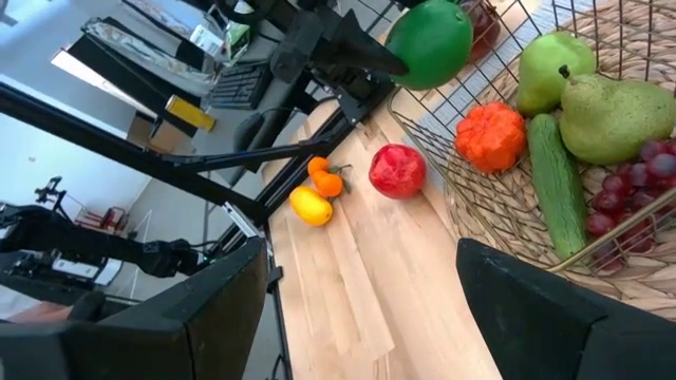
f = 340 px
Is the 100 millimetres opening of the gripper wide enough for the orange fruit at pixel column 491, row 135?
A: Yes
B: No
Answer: A
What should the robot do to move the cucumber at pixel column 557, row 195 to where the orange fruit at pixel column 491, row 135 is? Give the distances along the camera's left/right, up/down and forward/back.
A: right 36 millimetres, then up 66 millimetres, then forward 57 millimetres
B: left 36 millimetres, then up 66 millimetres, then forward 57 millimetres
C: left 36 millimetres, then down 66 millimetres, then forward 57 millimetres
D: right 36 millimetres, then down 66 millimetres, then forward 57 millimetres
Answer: B
